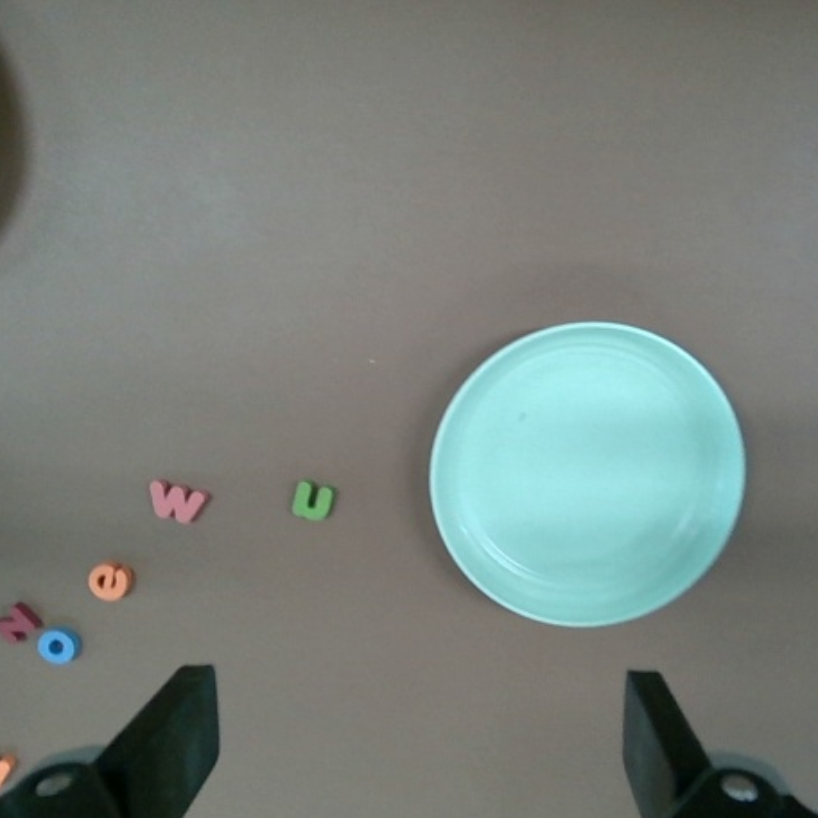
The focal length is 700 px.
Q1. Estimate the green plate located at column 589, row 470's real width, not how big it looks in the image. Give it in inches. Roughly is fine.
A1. roughly 8 inches

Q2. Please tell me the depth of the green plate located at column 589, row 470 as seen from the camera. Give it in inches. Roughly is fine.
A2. roughly 18 inches

